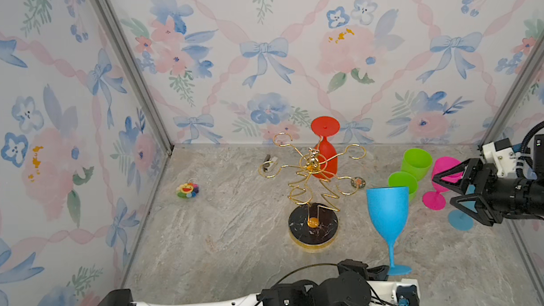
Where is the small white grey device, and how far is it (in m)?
(269, 160), 1.167 m
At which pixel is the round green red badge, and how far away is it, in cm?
(359, 183), 112.2 cm
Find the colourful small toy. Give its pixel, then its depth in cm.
(188, 190), 108.5 cm
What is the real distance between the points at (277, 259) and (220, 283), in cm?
16.9
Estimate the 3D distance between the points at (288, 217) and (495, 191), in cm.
61.0
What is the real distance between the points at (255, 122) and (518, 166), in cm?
84.7
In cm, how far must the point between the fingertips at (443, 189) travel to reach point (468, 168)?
9.4
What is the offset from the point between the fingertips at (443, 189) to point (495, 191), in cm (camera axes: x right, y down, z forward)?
4.4, 0.0, -10.2
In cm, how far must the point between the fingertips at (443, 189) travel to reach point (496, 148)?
11.9
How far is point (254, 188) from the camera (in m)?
1.11
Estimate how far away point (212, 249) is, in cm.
97.3
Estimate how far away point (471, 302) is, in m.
0.88
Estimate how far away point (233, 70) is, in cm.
103.0
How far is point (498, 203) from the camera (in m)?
0.55
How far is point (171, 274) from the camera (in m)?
0.92
